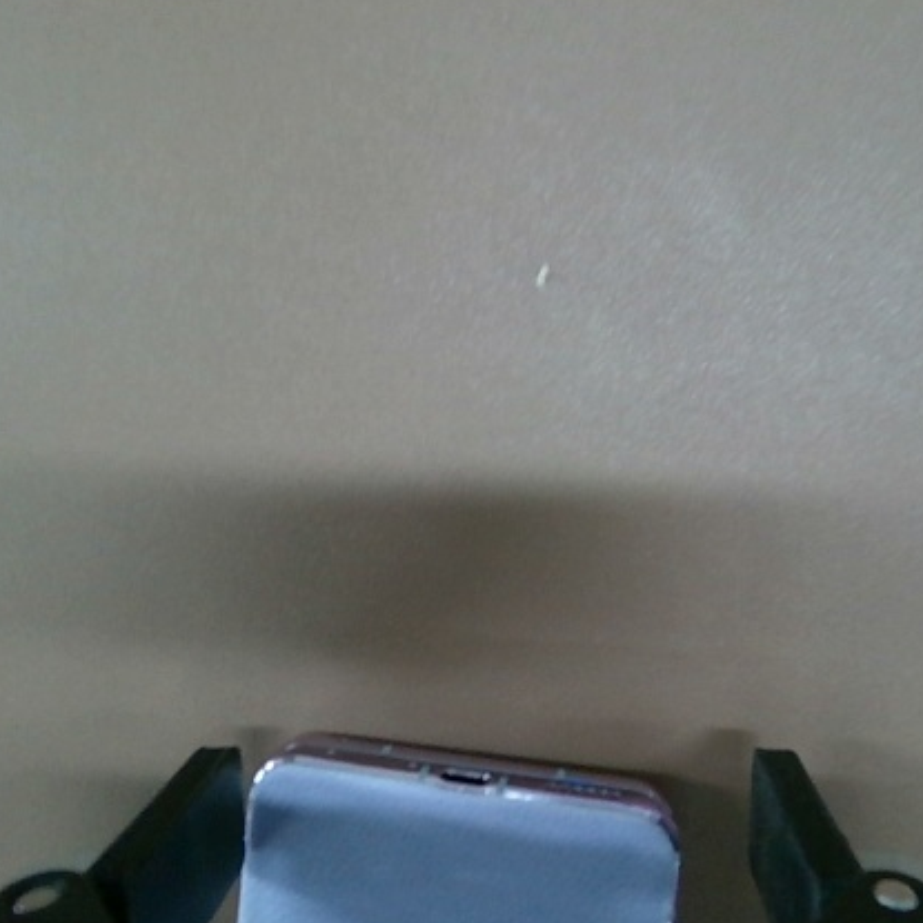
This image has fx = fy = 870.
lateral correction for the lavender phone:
left
